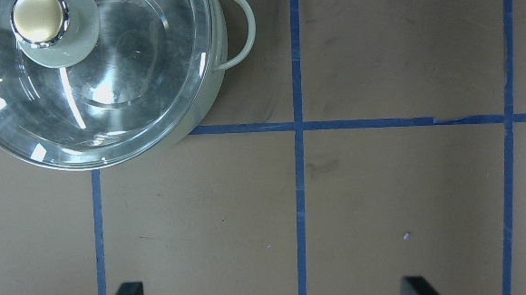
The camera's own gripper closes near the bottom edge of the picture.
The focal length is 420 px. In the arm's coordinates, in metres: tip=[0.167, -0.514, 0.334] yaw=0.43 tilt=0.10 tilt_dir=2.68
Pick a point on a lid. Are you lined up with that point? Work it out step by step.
Lid: at (79, 29)
Where the gripper would land: (267, 177)
Offset right in the image ≈ -0.142 m
Offset up in the image ≈ 0.137 m
Image right, in the arm's axes = (cos(yaw), sin(yaw)) = (cos(0.43), sin(0.43)) = (0.909, 0.417)
Image up, in the arm's axes = (-sin(yaw), cos(yaw)) = (-0.417, 0.909)
Move = offset right * image right + offset up * image up = -0.142 * (0.909, 0.417) + 0.137 * (-0.417, 0.909) = (-0.186, 0.065) m
Target = tip + move = (0.167, -0.514) + (-0.186, 0.065) = (-0.019, -0.449) m
Distance to move = sqrt((-0.186)^2 + 0.065^2) = 0.197 m
Lined up (within 0.02 m)? 0.197 >= 0.02, so no
